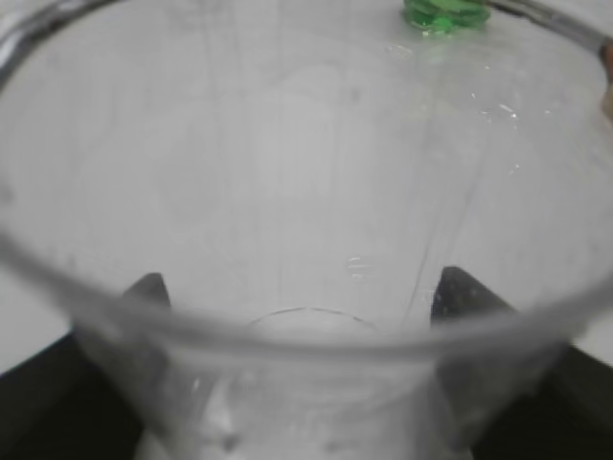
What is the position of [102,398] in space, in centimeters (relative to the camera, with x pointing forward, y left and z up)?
(8.3, 3.6, -3.3)

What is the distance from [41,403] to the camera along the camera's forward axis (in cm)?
6.6

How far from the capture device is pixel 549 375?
7.6 centimetres

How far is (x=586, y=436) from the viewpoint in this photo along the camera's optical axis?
64mm

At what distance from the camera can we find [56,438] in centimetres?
6.7

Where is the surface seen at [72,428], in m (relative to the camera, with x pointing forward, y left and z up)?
(0.072, 0.036, -0.033)

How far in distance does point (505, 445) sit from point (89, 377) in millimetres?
75

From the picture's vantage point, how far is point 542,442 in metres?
0.075

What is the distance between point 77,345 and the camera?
87 mm

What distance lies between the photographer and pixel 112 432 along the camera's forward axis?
88mm

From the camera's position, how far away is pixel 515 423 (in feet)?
0.275

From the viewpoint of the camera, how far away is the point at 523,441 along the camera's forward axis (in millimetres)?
81

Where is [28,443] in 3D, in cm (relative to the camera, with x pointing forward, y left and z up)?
(5.9, 3.5, -2.9)
